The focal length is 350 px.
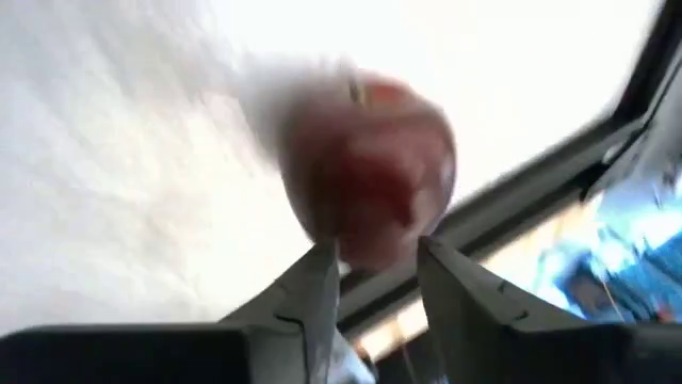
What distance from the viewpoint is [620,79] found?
227 mm

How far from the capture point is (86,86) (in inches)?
3.80

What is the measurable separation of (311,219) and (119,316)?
106 millimetres

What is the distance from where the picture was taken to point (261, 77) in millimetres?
118

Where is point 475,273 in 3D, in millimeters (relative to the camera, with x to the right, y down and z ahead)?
(30, 18, 79)

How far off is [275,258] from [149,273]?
0.189 feet

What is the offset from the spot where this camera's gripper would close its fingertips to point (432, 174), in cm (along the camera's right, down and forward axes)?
(2.0, -2.6, 1.2)

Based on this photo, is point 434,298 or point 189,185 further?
point 189,185

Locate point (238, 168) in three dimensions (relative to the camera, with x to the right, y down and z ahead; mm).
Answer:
(-42, -11, 136)

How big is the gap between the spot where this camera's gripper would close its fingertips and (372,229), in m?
0.010

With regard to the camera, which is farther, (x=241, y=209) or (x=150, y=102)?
(x=241, y=209)

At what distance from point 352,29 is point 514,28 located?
0.084 metres

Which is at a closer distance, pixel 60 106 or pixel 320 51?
pixel 60 106

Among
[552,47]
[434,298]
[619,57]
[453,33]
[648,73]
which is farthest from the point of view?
[648,73]

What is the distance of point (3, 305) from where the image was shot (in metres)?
0.126

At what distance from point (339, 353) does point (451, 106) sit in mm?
166

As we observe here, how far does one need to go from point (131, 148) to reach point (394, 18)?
0.102m

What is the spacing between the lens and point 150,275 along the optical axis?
149 mm

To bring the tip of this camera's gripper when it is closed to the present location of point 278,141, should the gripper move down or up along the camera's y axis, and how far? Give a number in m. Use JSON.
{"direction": "up", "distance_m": 0.040}

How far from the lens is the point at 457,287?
0.076 metres

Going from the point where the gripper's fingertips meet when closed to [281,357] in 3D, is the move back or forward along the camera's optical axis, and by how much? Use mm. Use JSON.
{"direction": "back", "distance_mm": 60}

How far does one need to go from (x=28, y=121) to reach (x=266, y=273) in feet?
0.389

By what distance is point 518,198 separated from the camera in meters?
0.240

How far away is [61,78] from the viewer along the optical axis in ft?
0.304

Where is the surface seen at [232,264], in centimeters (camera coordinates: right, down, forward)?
(-5.4, 3.3, 16.8)

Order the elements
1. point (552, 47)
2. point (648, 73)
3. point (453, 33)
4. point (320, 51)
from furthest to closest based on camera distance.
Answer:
point (648, 73) → point (552, 47) → point (453, 33) → point (320, 51)

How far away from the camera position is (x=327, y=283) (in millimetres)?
82
